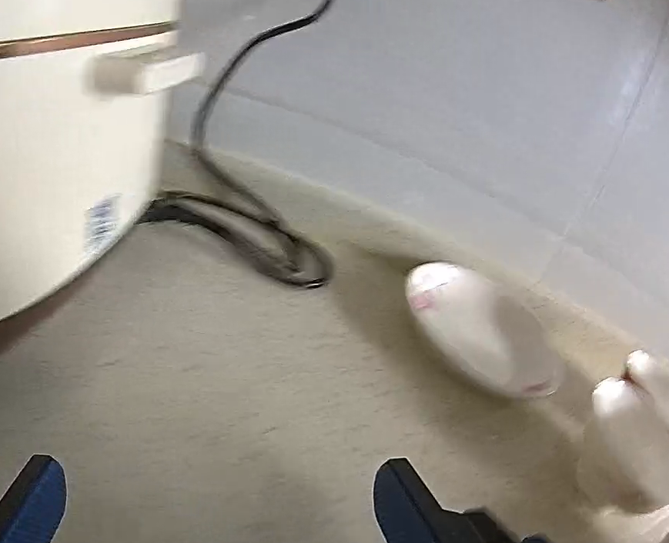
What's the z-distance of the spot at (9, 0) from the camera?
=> About 0.120 metres
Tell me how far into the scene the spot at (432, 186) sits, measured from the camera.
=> About 0.425 metres
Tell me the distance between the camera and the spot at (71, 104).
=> About 0.168 metres
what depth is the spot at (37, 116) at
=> About 0.155 metres
